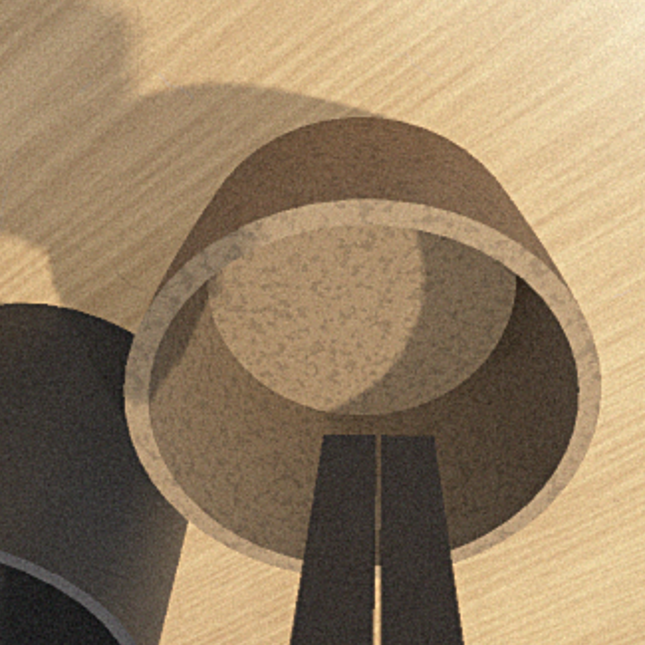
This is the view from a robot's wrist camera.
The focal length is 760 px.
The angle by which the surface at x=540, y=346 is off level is 86°.
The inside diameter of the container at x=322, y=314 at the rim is 0.083 m.
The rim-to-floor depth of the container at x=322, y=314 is 0.052 m.
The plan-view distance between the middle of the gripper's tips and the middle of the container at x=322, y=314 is 0.007 m.
